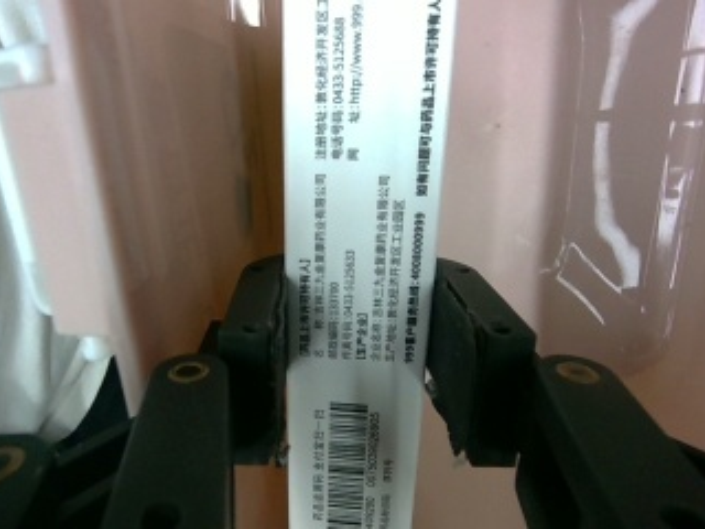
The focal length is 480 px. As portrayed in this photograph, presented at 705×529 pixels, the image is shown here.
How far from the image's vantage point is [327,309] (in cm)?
8.8

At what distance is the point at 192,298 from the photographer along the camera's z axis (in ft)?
0.249

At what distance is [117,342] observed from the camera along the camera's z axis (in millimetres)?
62

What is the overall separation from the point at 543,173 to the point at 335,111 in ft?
0.403

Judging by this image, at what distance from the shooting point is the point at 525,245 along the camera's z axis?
18.7 cm

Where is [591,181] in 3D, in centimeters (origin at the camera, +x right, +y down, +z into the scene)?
(8.5, -3.0, 17.9)

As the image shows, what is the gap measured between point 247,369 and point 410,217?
0.037 meters

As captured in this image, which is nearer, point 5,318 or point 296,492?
point 296,492

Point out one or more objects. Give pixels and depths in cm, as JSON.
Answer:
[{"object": "white medicine carton", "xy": [360, 166], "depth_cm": 8.1}]

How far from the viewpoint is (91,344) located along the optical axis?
0.198 ft

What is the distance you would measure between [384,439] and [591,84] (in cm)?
14.1

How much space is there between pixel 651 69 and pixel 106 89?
17.5cm

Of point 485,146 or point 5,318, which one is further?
point 5,318

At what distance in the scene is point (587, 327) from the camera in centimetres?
19.6

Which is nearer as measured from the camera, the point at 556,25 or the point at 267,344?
the point at 267,344

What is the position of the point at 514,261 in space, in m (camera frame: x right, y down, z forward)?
(0.061, -0.001, 0.188)

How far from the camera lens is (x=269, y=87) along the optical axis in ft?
0.546

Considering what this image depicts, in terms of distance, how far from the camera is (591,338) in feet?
0.645
